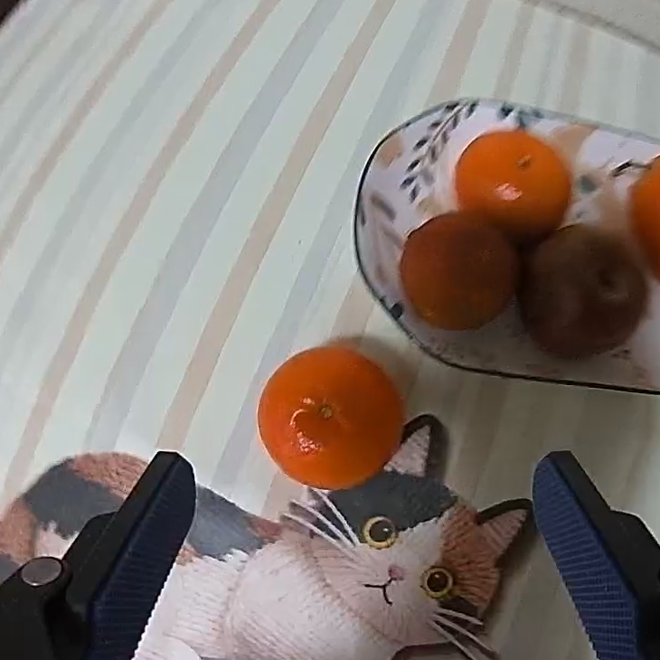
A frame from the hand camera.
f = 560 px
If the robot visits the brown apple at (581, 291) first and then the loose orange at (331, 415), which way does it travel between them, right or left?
left
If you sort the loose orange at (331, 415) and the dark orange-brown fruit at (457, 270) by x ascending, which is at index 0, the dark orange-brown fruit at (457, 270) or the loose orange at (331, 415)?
the loose orange
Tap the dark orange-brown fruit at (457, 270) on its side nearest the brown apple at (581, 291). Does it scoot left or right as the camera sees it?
left
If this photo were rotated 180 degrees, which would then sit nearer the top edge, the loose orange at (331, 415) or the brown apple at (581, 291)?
the loose orange
